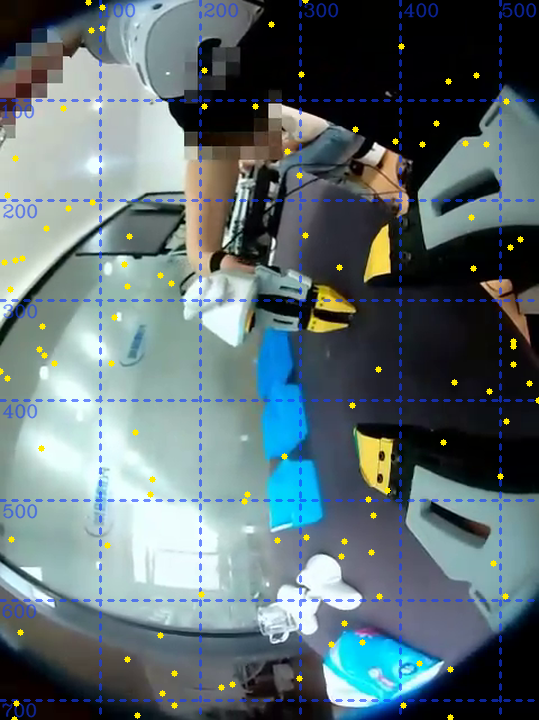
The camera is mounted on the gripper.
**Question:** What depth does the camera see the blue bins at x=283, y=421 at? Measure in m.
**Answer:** 0.414

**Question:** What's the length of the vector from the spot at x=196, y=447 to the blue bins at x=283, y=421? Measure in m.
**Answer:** 0.407

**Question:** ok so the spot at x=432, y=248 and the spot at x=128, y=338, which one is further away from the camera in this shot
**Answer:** spot at x=128, y=338

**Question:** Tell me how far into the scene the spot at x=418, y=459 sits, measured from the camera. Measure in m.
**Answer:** 0.062

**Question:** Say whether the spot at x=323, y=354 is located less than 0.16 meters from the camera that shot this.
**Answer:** No

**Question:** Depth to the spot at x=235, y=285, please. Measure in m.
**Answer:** 0.239

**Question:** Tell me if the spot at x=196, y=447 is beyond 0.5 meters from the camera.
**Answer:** Yes

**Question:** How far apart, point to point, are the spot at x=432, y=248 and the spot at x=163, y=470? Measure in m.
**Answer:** 0.762

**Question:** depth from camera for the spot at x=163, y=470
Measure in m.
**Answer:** 0.613

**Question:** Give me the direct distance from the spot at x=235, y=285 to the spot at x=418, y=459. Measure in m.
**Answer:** 0.221

